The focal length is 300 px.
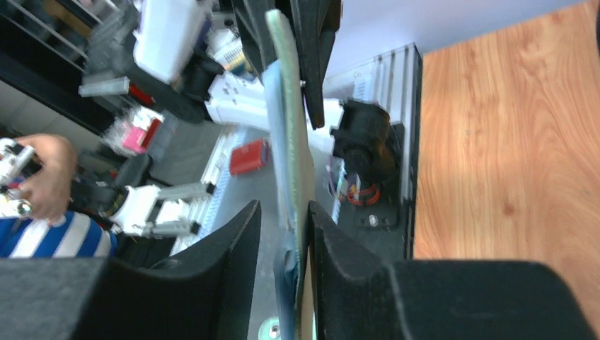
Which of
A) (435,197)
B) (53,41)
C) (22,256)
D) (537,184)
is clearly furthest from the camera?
(53,41)

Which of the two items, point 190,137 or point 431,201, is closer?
point 431,201

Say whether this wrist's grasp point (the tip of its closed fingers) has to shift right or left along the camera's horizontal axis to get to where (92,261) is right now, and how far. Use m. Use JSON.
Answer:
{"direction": "left", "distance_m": 0.017}

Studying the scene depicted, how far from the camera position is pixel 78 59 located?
12.205ft

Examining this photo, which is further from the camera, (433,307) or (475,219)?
(475,219)

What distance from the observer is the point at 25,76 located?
3.164 m

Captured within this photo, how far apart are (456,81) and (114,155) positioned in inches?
144.09

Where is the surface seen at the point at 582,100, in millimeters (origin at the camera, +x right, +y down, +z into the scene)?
(370, -87, 391)

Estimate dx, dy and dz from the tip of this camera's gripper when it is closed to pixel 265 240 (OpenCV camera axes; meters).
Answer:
(-0.055, 0.121, 0.442)

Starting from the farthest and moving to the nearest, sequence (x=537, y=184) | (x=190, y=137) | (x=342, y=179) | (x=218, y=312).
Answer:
1. (x=190, y=137)
2. (x=342, y=179)
3. (x=537, y=184)
4. (x=218, y=312)

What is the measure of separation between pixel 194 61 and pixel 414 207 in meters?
0.388

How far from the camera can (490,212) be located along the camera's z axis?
387 millimetres

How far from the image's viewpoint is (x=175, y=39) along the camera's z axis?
341mm

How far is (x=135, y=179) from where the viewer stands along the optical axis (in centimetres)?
179.6

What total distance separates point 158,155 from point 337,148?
326.6 cm

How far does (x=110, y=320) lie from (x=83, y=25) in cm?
475.0

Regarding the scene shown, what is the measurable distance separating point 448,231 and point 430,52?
416mm

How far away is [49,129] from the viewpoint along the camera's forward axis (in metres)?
3.424

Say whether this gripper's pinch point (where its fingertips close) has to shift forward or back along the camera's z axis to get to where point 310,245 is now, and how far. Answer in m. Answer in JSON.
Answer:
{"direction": "back", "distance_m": 0.029}

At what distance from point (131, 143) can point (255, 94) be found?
10.684ft

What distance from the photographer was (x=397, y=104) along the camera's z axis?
577 millimetres

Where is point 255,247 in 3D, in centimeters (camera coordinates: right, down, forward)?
(-1.6, 3.1, 11.8)

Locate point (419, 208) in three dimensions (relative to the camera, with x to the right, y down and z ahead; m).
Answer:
(0.180, 0.059, 0.446)

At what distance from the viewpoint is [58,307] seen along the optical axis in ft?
0.100

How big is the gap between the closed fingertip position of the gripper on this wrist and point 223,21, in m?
0.121

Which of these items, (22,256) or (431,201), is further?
(22,256)

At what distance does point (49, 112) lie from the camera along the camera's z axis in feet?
10.758
